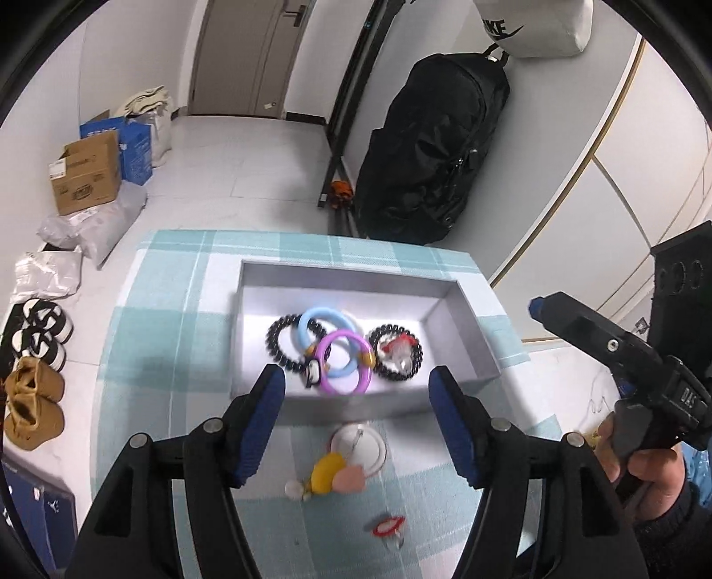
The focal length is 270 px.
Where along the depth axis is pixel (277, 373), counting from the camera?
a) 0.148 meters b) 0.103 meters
b
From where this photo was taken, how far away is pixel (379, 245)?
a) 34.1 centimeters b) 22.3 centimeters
a
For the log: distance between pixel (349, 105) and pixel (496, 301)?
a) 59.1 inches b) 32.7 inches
b
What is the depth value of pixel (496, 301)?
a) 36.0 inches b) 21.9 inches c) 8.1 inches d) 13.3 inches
d
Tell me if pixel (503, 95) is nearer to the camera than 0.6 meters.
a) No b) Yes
b
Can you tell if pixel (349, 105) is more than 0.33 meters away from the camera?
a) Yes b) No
a
